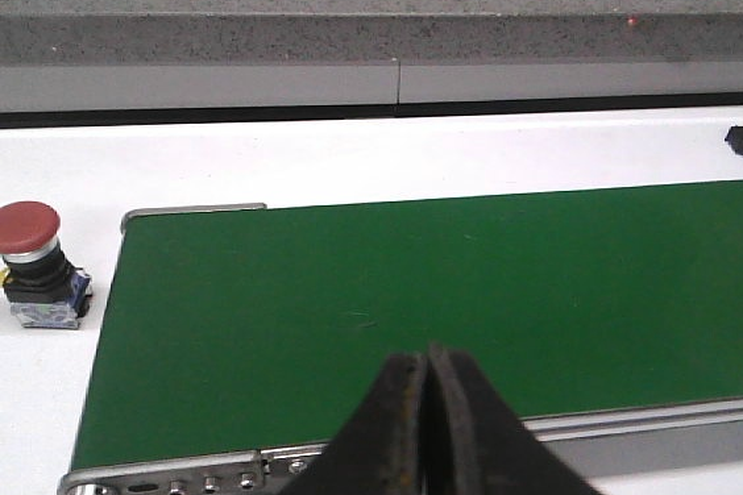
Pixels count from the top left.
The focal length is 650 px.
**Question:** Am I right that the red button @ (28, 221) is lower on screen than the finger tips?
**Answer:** No.

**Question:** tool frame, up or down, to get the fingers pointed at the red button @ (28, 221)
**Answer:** Down.

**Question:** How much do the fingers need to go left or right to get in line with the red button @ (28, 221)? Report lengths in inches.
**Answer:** Left: 8.2in.

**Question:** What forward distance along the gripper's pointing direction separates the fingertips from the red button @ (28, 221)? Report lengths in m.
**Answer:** 0.243m.

